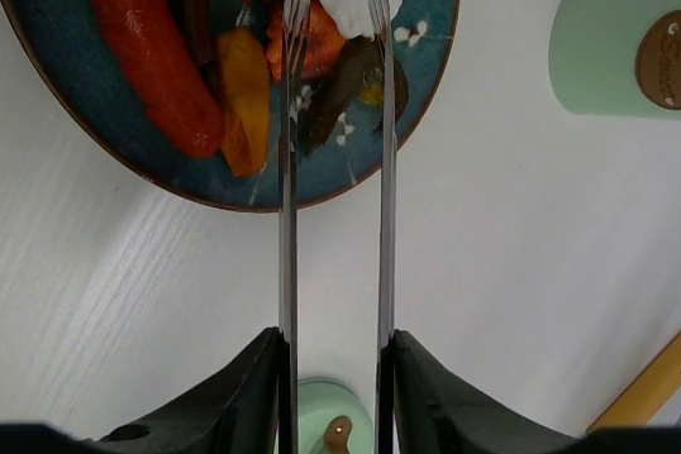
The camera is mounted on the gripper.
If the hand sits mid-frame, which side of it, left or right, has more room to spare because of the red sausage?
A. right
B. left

A. right

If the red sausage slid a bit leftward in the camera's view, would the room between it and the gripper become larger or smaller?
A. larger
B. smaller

A. larger

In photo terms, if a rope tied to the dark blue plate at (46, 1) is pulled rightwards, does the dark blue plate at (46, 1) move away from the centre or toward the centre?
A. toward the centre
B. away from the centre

A. toward the centre

